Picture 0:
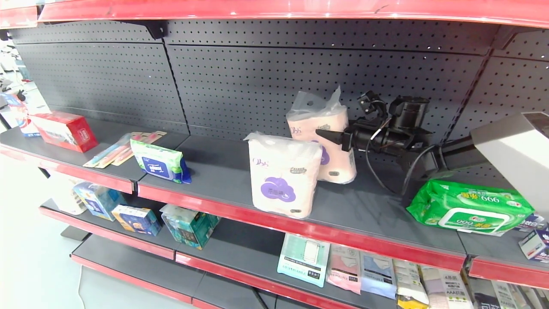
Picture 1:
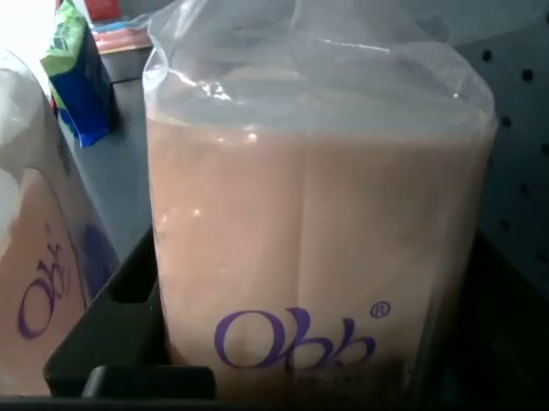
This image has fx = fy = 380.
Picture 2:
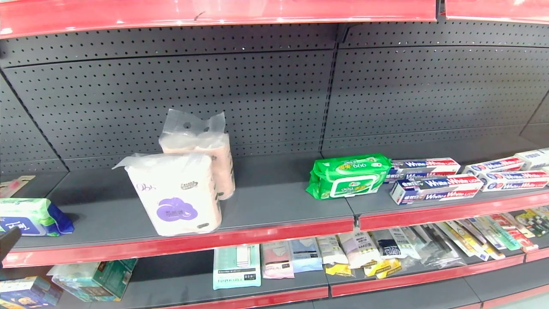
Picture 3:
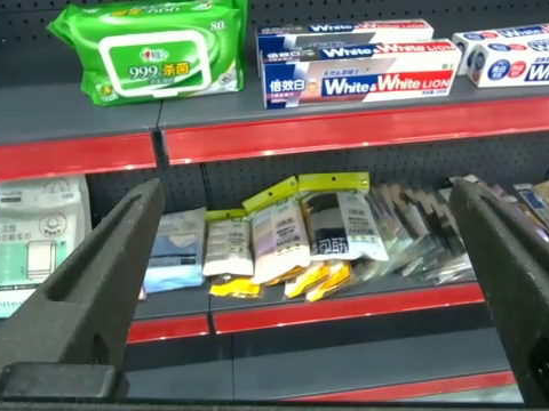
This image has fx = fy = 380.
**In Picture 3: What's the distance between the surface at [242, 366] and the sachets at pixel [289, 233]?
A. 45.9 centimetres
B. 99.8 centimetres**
A

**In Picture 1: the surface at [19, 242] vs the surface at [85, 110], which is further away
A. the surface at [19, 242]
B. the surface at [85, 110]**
B

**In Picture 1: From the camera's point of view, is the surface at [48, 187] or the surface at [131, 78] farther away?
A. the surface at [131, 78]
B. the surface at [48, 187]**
A

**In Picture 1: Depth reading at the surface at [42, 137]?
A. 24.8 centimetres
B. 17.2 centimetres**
B

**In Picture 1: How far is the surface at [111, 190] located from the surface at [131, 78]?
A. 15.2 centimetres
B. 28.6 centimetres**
B

